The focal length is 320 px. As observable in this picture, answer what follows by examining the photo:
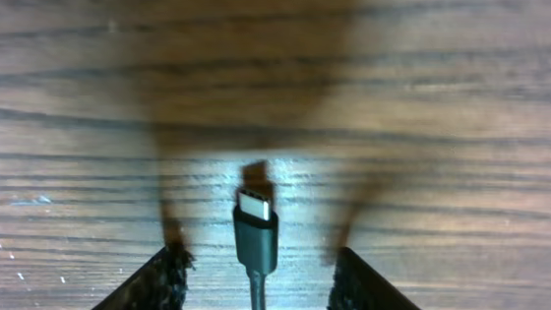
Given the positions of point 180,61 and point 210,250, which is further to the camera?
point 210,250

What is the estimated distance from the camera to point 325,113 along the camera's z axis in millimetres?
72

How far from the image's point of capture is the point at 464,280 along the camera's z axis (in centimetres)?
11.3

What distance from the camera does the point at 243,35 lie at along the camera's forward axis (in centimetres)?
6.1

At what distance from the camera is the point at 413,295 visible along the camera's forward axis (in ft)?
0.383

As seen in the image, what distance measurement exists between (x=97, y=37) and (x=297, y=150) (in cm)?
4.9

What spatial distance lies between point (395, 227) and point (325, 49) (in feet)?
0.192

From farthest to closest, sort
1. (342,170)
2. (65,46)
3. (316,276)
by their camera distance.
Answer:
(316,276), (342,170), (65,46)

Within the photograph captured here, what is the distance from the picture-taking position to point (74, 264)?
9.8cm

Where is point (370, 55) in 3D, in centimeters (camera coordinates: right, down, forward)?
(1.9, -2.0, 6.5)

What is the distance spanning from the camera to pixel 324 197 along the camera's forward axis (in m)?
0.087

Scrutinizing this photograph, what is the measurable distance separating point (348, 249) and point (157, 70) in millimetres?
68

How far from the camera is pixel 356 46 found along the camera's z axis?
0.210 feet

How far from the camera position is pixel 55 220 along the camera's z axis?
87 millimetres

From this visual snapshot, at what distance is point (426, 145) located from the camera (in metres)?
0.079

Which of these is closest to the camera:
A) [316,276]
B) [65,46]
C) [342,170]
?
[65,46]

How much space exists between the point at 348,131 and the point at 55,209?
0.263 ft

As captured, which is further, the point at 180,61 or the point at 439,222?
the point at 439,222

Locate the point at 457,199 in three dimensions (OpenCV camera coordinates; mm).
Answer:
(50, 12, 90)

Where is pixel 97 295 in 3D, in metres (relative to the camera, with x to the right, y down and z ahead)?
(-0.061, 0.048, 0.108)

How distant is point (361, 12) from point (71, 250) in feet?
0.335

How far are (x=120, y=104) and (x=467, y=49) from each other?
74mm

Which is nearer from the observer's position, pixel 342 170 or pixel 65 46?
pixel 65 46
